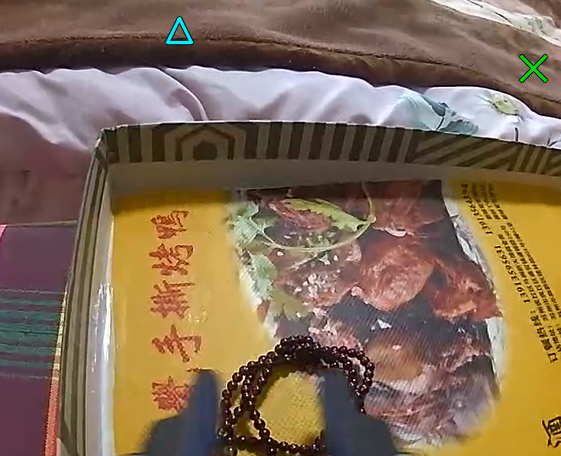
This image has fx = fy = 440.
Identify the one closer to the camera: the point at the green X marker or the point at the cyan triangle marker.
The nearer one is the point at the cyan triangle marker.

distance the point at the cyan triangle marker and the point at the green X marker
They're about 56.4 cm apart.

